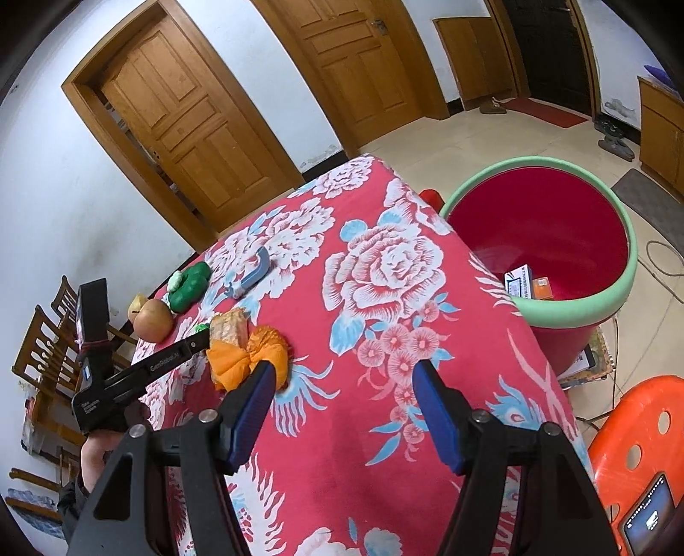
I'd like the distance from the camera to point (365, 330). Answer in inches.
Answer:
Roughly 7.7 inches
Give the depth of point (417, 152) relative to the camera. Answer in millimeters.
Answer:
Roughly 1476 millimeters
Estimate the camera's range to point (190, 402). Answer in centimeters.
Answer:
Roughly 23.6 centimeters
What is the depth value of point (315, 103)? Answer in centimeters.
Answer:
Roughly 138.5 centimeters
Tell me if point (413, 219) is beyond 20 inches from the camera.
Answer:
No
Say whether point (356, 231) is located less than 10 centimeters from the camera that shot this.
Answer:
No
